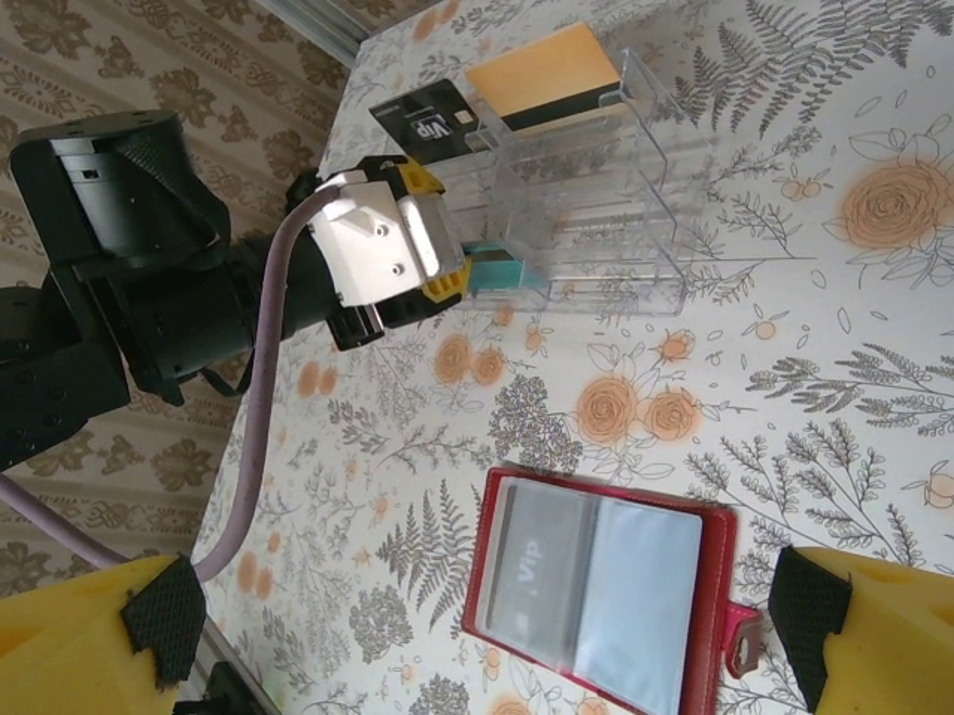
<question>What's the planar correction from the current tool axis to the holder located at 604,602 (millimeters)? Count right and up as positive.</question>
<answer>[64, -171]</answer>
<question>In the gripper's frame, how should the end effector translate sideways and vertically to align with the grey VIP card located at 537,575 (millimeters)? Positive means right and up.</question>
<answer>[32, -182]</answer>
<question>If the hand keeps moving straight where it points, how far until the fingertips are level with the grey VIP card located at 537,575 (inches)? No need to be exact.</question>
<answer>7</answer>
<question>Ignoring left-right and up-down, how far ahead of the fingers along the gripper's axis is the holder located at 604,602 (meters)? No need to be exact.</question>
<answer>0.15</answer>
